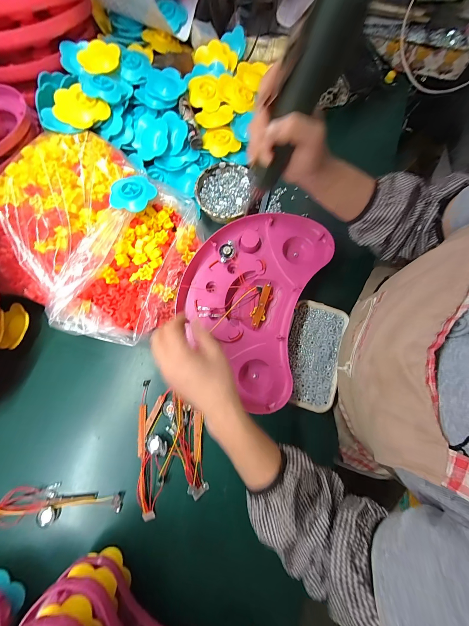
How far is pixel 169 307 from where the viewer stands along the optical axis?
1.460ft

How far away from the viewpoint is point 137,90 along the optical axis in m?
0.49

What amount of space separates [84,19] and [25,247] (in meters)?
0.49

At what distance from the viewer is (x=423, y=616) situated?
0.17 metres

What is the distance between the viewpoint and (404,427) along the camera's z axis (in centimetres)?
21.3

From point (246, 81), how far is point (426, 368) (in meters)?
0.63

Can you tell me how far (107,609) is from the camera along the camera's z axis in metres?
0.29

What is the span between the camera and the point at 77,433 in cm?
41.5

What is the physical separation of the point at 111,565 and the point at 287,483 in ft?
0.95

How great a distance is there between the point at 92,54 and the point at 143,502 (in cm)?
82.1

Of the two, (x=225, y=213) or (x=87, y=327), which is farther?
(x=225, y=213)

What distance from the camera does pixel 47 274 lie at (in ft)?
1.31

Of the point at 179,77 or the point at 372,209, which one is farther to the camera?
the point at 179,77

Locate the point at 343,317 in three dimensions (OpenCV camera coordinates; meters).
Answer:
(0.193, 0.007, 0.433)

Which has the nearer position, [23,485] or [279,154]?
[279,154]

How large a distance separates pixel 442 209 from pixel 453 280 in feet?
0.56

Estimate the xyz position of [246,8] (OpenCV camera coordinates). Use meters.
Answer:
(0.029, -0.720, 0.580)

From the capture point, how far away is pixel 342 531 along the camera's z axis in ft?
0.79

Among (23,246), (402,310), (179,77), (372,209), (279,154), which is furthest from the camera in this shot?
(179,77)

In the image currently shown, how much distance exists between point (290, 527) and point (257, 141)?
1.383 ft

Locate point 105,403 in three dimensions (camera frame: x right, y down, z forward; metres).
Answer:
(-0.226, 0.159, 0.430)

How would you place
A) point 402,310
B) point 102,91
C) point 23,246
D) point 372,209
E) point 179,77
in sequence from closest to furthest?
point 402,310 < point 372,209 < point 23,246 < point 102,91 < point 179,77

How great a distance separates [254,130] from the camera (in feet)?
0.91
